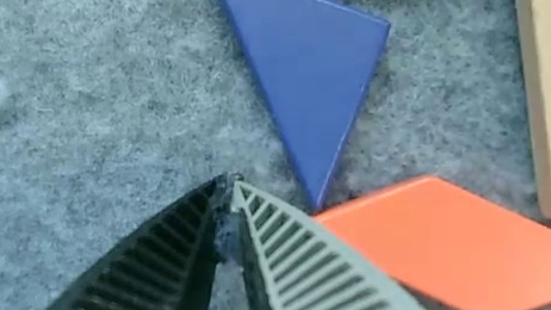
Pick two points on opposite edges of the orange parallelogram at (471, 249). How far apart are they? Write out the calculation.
Real size ≈ 2.4 cm
Endpoints: (447, 302), (493, 203)
Size in pixels = √((493 − 447)² + (302 − 203)²) = 109 px
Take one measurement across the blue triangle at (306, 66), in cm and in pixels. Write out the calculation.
Real size ≈ 3.2 cm
Endpoints: (260, 87), (387, 31)
Size in pixels = √((387 − 260)² + (87 − 31)²) = 139 px
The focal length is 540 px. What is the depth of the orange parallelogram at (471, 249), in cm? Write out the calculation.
Distance = focal length × real size ÷ size in pixels = 540 × 2.4 ÷ 109 = 11.9 cm
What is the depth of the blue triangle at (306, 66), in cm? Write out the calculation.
Distance = focal length × real size ÷ size in pixels = 540 × 3.2 ÷ 139 = 12.4 cm
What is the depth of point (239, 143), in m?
0.136
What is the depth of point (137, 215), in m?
0.137
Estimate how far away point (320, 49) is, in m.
0.126
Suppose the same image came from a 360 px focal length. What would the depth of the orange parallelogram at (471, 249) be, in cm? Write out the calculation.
Distance = focal length × real size ÷ size in pixels = 360 × 2.4 ÷ 109 = 7.9 cm
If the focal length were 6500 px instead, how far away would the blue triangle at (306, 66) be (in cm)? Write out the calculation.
Distance = focal length × real size ÷ size in pixels = 6500 × 3.2 ÷ 139 = 149.6 cm
